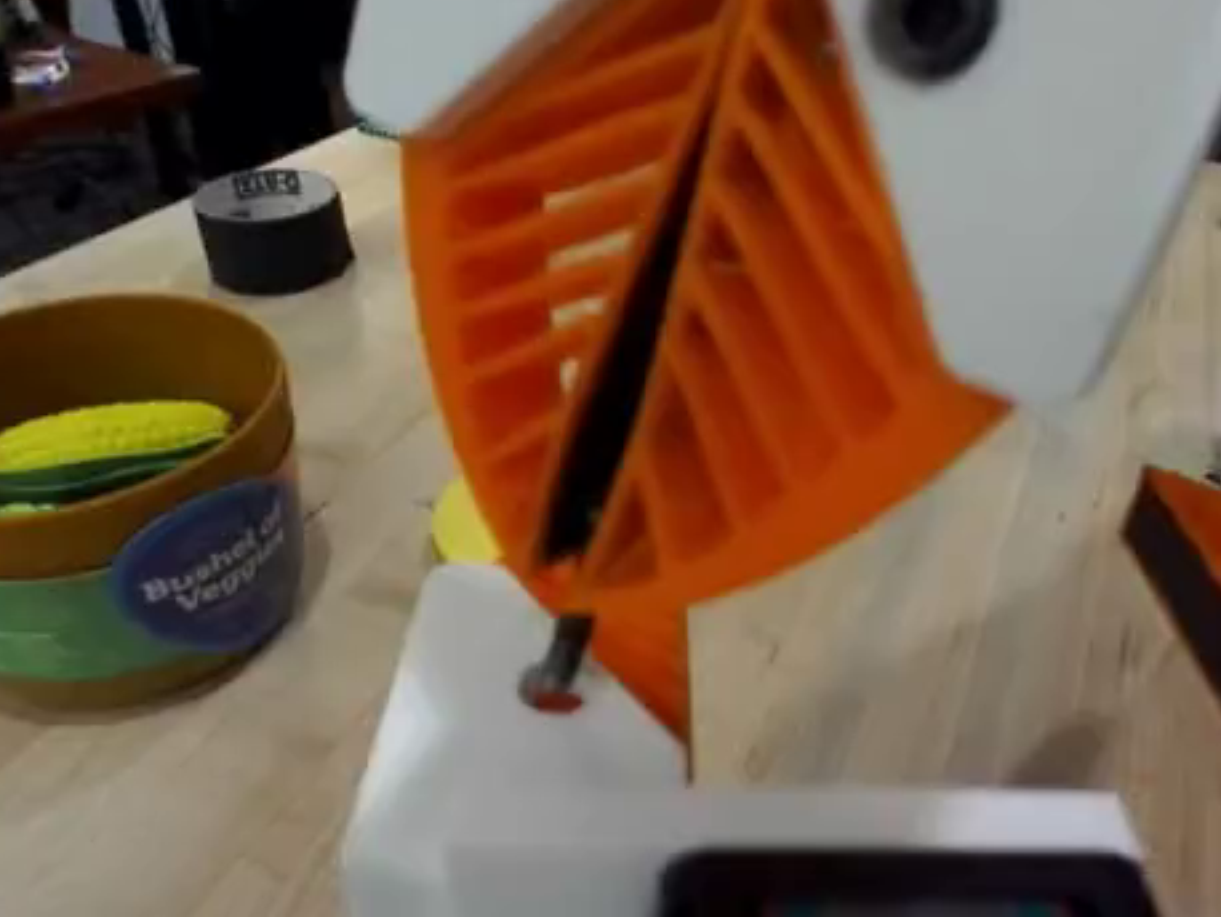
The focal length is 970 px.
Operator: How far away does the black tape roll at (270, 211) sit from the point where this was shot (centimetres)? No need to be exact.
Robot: Roughly 58cm
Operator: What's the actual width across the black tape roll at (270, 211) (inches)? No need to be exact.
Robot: Roughly 3in
